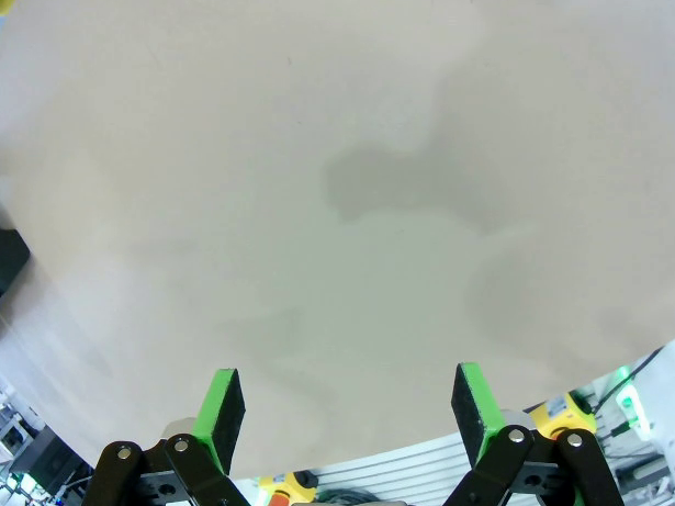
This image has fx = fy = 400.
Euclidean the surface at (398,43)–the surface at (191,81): 14 centimetres
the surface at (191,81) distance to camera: 24 centimetres
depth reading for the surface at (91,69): 25 centimetres
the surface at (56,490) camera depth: 200 centimetres
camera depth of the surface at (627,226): 22 centimetres
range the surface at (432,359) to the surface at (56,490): 319 centimetres
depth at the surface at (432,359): 31 centimetres
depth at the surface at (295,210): 27 centimetres
